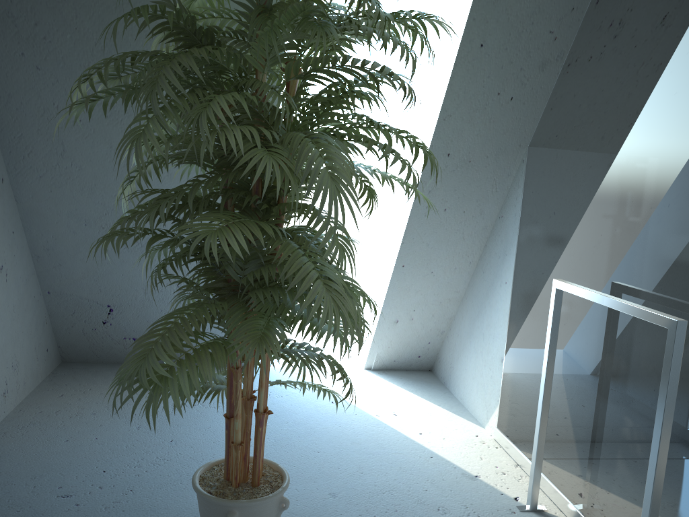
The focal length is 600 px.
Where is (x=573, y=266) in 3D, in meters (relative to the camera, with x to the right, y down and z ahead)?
(0.85, 0.03, 2.22)

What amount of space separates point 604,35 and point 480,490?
1744 mm

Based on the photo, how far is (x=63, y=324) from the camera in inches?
127

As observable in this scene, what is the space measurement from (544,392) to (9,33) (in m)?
2.30

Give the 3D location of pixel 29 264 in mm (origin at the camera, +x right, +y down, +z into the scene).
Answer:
(-1505, 31, 2848)

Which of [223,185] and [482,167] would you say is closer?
[223,185]

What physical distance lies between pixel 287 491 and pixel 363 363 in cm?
161

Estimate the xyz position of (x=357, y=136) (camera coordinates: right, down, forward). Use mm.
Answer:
(34, -316, 1552)

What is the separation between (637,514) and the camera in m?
1.80

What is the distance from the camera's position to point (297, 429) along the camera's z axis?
2.75 meters

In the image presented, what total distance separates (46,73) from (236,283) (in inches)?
49.9

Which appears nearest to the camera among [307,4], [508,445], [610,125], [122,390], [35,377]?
[122,390]

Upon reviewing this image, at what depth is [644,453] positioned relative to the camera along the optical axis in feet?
5.83

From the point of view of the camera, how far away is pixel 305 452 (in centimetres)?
253

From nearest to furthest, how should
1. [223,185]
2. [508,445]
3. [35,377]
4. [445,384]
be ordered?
[223,185], [508,445], [35,377], [445,384]

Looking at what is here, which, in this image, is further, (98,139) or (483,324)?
(483,324)

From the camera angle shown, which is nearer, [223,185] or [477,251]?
[223,185]

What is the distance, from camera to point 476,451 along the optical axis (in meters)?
2.67

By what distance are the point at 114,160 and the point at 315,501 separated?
5.26 feet

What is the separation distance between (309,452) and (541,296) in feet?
3.84

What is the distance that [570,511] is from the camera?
2.14 metres

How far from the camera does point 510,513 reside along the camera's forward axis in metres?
2.17

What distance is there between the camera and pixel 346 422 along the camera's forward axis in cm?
288
